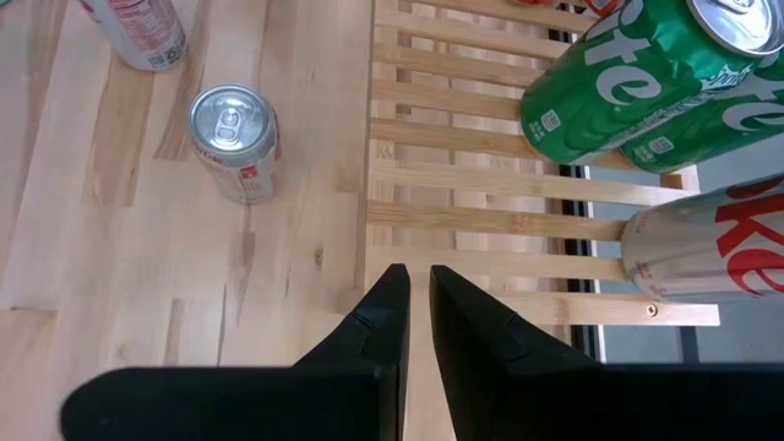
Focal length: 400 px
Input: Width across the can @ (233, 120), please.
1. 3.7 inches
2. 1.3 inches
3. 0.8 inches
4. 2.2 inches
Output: 4. 2.2 inches
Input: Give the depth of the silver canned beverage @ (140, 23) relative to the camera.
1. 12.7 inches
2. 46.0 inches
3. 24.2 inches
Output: 1. 12.7 inches
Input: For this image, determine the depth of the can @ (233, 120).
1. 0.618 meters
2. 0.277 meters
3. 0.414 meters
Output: 2. 0.277 meters
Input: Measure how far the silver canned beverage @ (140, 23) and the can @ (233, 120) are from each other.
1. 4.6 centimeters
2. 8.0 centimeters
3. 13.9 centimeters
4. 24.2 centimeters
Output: 3. 13.9 centimeters
